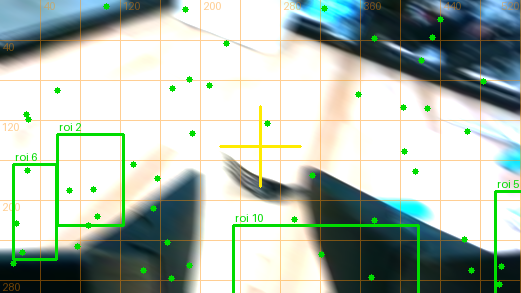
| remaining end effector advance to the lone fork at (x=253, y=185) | 15.0 cm. |
